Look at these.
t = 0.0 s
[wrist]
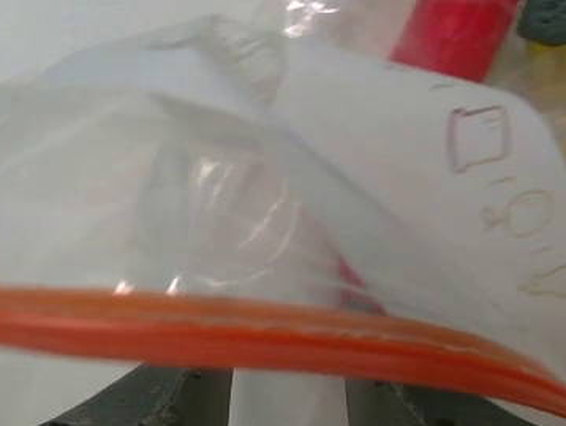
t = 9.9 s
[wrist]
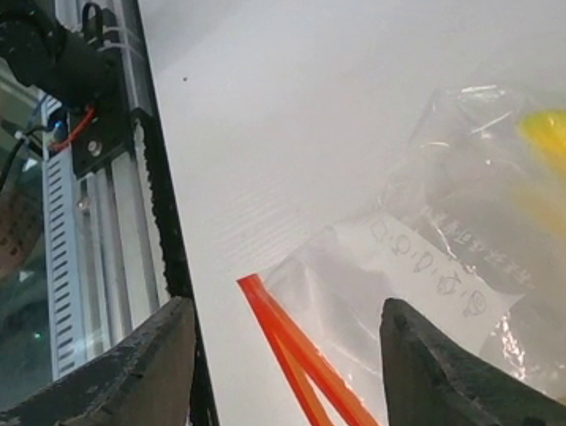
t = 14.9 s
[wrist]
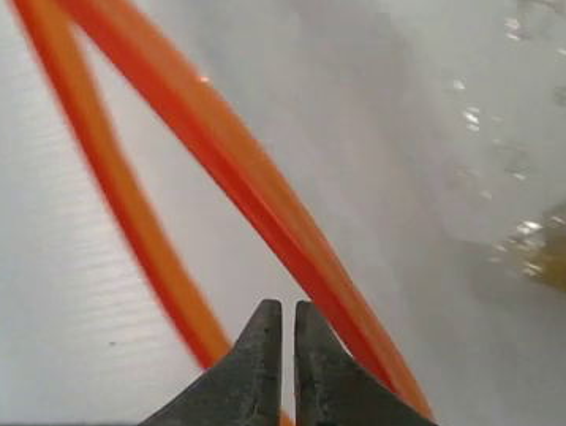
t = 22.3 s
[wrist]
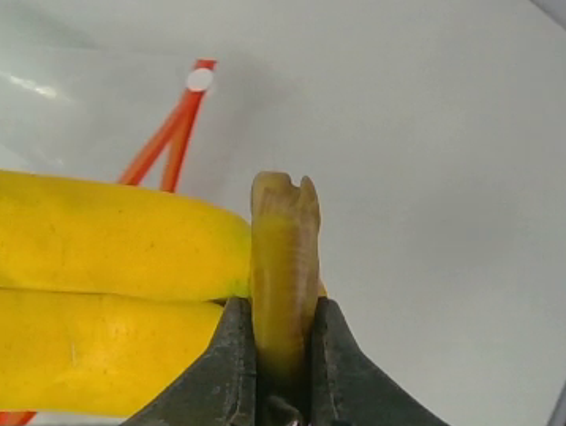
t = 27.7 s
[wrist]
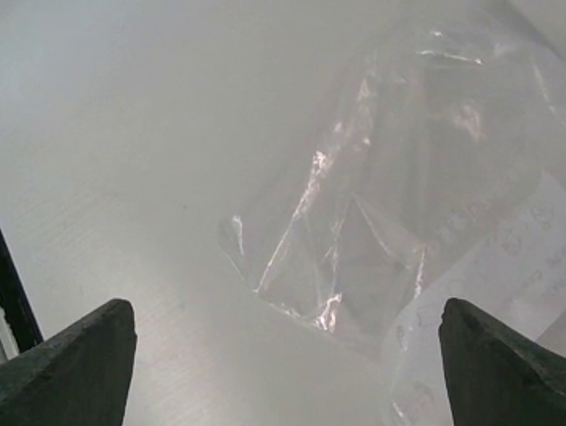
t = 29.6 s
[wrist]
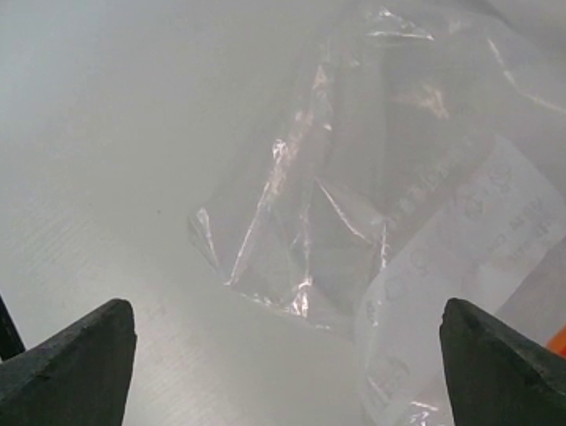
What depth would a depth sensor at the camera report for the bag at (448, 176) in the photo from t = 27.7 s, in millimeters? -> About 392 mm
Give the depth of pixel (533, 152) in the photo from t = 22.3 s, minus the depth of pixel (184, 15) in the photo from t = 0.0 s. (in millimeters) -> 318 mm
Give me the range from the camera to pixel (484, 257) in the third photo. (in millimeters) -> About 201 mm
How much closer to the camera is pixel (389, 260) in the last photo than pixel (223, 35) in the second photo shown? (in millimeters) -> 285 mm
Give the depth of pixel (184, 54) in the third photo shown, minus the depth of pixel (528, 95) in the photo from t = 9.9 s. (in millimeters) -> -172 mm
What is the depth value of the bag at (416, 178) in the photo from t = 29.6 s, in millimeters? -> About 289 mm
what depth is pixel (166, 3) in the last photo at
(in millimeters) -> About 505 mm
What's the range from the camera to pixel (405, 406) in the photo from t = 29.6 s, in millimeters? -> About 272 mm
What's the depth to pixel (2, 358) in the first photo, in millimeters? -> About 163 mm
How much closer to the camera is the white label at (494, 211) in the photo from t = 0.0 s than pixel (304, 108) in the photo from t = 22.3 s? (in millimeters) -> 338 mm
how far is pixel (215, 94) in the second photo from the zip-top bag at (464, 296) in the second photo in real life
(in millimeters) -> About 335 mm
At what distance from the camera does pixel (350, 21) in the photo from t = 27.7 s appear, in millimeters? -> About 451 mm
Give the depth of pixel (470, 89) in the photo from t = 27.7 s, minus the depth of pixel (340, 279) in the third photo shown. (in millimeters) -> 204 mm
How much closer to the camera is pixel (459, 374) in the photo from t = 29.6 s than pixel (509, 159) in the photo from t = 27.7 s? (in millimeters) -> 252 mm
